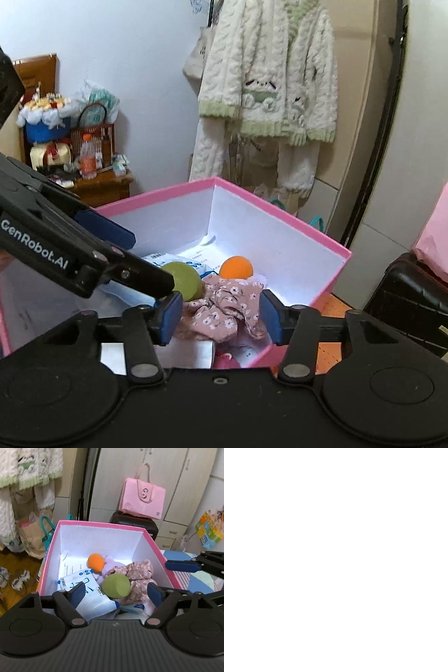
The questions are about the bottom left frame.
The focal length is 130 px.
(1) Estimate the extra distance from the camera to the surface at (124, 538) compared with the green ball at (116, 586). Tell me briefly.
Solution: by 0.124 metres
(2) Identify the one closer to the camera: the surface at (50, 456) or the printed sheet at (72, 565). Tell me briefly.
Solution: Looks like the printed sheet at (72, 565).
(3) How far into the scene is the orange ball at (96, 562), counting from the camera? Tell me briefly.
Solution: Somewhere near 0.291 metres.
